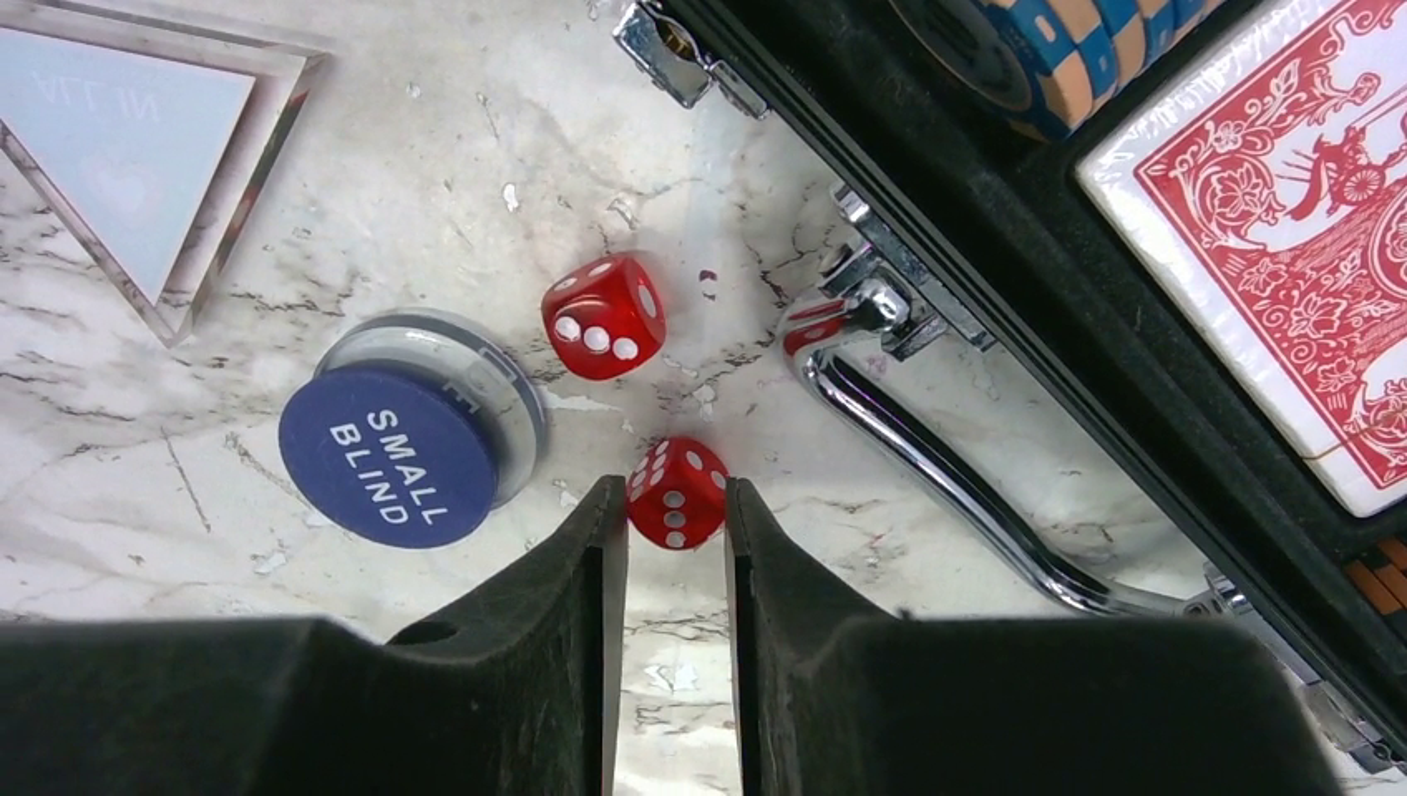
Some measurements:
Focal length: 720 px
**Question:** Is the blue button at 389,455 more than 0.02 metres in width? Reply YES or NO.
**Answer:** YES

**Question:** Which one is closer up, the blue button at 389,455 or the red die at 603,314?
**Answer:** the red die

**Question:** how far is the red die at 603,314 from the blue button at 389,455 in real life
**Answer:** 6.4 centimetres

